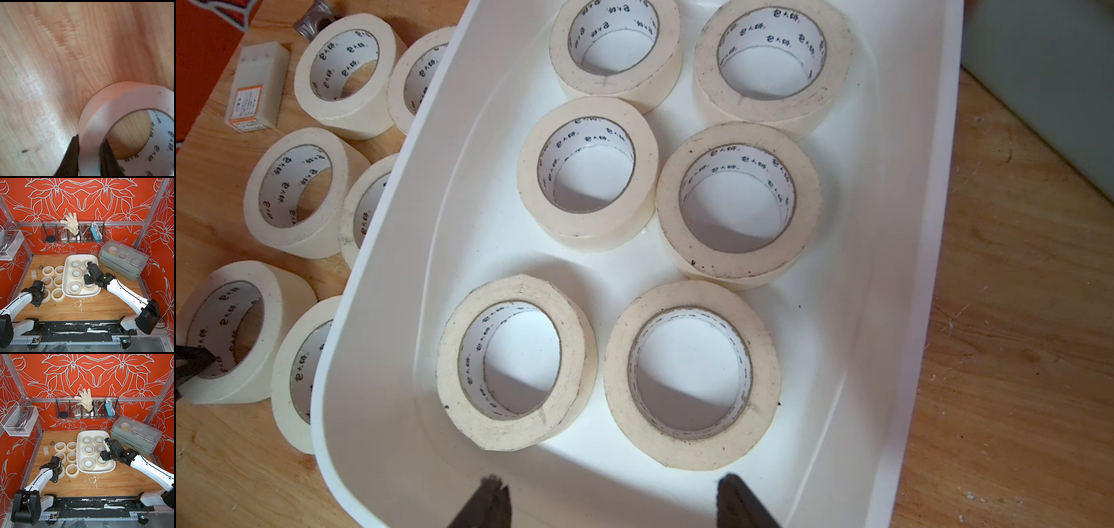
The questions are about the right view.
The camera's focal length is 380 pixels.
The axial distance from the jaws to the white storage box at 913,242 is one hundred twenty-six millimetres.
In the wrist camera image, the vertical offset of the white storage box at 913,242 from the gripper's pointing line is fifteen millimetres up.
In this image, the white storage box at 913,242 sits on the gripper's right.
